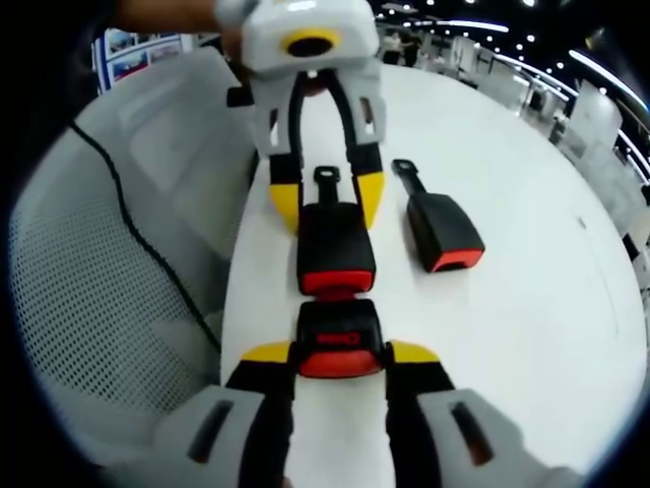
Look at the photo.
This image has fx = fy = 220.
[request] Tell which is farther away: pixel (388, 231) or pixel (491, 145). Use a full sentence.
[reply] Comparing pixel (491, 145) and pixel (388, 231), the more distant object is pixel (491, 145).
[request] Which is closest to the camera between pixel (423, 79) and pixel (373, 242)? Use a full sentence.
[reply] Weighing pixel (423, 79) against pixel (373, 242) for camera distance, the nearer is pixel (373, 242).
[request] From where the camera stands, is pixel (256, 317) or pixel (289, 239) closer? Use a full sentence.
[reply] Between pixel (256, 317) and pixel (289, 239), the one closer to the camera is pixel (256, 317).
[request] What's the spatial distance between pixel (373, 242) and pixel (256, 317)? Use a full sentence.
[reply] The distance from pixel (373, 242) to pixel (256, 317) is 11.0 centimeters.
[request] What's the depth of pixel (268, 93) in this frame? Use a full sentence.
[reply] The camera is separated from pixel (268, 93) by 11.6 centimeters.
